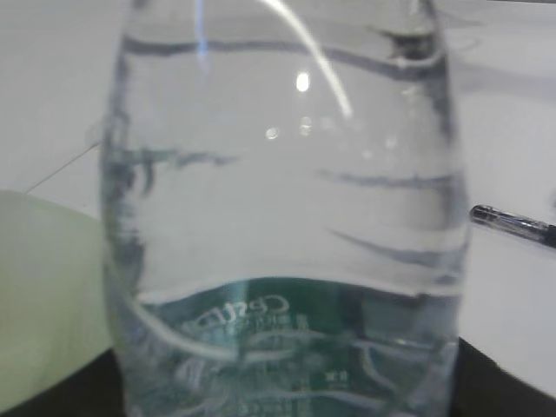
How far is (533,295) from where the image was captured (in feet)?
0.684

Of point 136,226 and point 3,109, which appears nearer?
point 136,226

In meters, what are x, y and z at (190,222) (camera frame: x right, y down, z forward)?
(-0.053, 0.017, 0.256)

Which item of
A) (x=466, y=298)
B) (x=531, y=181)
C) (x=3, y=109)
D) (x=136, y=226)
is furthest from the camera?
(x=3, y=109)

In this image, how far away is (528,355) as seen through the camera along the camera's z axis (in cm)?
18.3

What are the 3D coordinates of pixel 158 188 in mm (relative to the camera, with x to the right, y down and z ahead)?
(-79, -3, 281)

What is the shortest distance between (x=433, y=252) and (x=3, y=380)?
21.3 cm

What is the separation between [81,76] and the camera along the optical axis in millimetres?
461

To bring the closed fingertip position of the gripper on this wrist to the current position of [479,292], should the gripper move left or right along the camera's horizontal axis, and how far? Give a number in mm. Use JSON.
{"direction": "right", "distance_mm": 97}

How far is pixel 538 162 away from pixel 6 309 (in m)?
0.329

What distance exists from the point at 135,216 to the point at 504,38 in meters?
0.477

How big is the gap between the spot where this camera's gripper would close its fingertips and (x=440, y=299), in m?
0.121

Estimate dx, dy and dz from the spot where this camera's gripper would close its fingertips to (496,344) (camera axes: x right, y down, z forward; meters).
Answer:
(0.093, 0.034, 0.068)

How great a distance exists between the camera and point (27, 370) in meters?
0.180

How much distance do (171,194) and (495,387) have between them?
0.235 meters

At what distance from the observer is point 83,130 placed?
0.364m

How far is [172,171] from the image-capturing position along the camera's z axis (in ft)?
0.965

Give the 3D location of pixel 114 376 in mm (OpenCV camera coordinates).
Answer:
(-28, 31, 72)

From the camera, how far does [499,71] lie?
0.432m

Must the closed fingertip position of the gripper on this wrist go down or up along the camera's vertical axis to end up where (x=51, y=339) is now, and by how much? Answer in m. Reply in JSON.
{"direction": "down", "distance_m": 0.031}

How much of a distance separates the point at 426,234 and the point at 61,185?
0.800ft

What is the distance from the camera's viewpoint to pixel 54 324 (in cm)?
18.8

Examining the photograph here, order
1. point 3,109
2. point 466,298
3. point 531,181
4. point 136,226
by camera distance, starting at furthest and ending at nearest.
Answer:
point 3,109 > point 531,181 > point 136,226 > point 466,298

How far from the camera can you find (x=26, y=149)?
13.43 inches

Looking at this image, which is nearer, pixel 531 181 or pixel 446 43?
pixel 531 181

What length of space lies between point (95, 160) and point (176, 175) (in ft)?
0.258

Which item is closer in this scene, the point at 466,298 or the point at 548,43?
the point at 466,298
